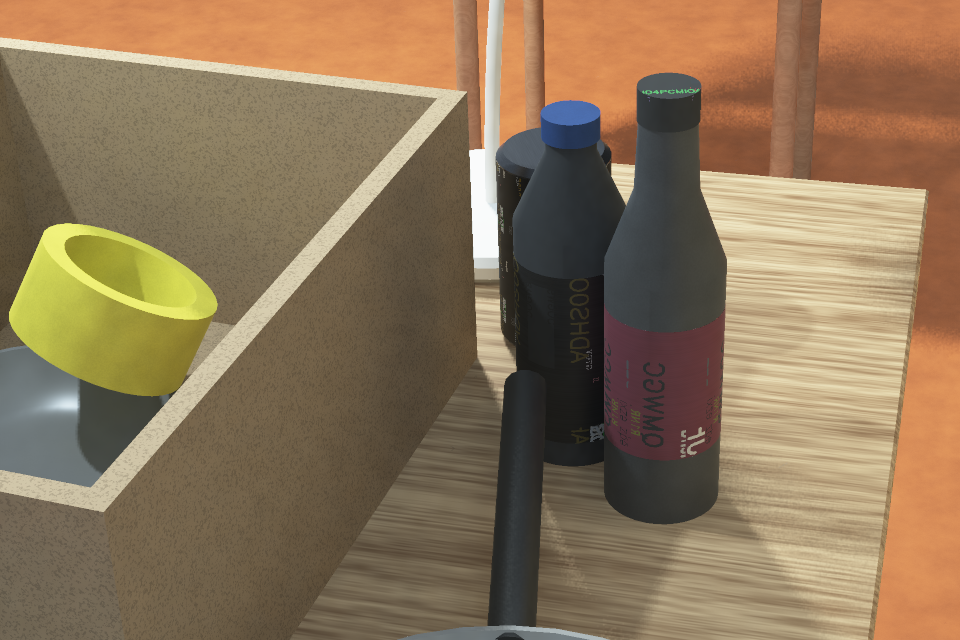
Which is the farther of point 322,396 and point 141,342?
point 141,342

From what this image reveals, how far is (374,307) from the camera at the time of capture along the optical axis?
0.951 meters

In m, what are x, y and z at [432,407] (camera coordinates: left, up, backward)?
(0.026, -0.049, -1.058)

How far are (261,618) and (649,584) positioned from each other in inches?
7.64

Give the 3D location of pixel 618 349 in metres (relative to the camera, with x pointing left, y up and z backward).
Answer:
(-0.068, -0.015, -0.937)

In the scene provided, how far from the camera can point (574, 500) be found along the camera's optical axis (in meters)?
0.997

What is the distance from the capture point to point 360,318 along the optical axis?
0.935 m

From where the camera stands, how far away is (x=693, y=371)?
933mm

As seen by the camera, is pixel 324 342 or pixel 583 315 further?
pixel 583 315

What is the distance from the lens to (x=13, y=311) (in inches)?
39.92

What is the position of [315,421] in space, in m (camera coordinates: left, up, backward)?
(0.078, -0.048, -0.899)

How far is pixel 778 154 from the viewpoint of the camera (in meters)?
2.240

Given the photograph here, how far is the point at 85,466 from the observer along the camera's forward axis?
1.026 meters

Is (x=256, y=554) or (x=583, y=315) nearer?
(x=256, y=554)

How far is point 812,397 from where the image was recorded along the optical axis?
107.4cm

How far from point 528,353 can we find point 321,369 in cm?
14.4

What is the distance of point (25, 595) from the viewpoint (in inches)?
29.64

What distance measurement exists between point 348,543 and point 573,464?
0.444 ft

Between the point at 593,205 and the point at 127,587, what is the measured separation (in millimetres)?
330

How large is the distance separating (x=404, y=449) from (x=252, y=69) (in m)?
0.233

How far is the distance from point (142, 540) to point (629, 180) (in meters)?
0.641
